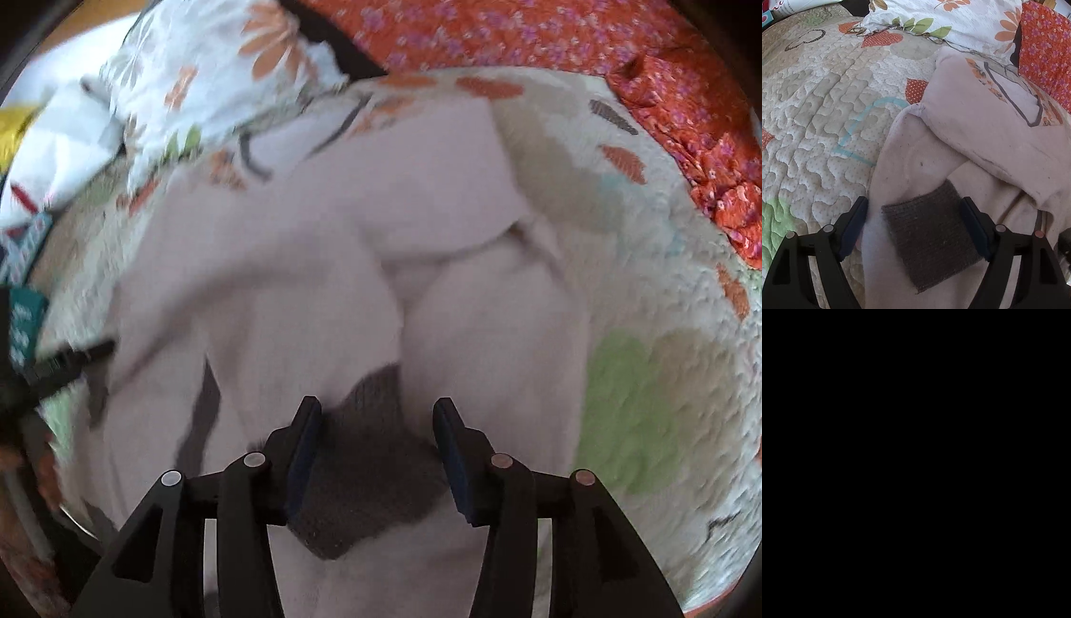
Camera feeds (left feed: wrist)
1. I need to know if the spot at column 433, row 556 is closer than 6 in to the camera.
yes
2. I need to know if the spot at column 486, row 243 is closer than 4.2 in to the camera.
no
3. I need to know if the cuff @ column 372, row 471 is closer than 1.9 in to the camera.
no
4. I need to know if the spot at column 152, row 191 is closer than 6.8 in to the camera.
no
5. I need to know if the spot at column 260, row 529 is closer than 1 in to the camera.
no
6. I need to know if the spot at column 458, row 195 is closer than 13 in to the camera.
yes
